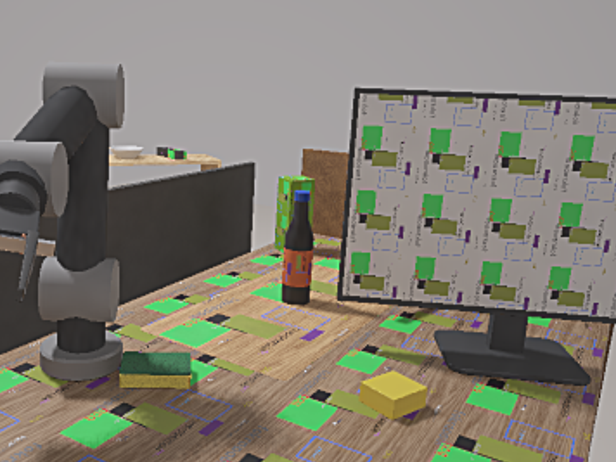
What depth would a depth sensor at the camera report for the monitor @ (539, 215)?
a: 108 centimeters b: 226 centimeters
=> a
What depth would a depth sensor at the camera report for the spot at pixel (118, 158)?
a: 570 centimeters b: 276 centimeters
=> b
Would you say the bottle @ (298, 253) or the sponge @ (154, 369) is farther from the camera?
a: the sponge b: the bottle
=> b
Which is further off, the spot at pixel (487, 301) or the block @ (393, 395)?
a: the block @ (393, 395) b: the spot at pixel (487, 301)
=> b
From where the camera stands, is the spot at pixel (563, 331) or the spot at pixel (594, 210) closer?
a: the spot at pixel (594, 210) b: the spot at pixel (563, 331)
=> a
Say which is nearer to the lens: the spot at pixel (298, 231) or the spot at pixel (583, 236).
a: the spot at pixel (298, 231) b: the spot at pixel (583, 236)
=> b
